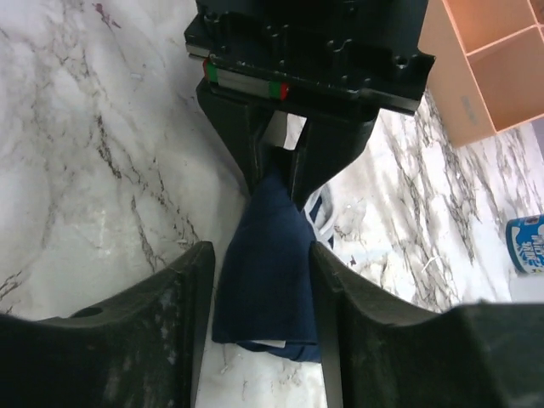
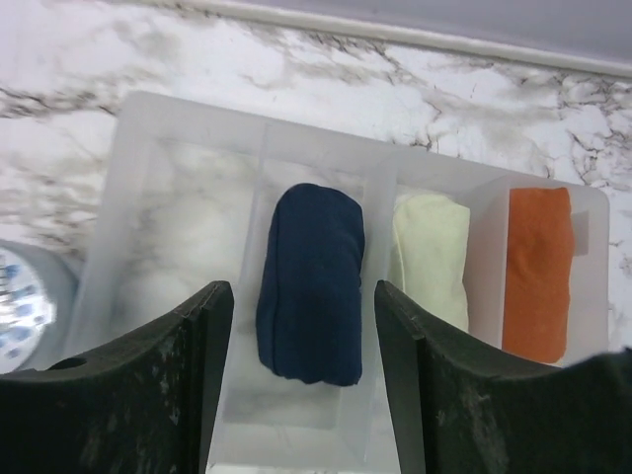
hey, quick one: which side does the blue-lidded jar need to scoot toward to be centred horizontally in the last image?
right

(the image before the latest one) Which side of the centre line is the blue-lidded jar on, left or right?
right

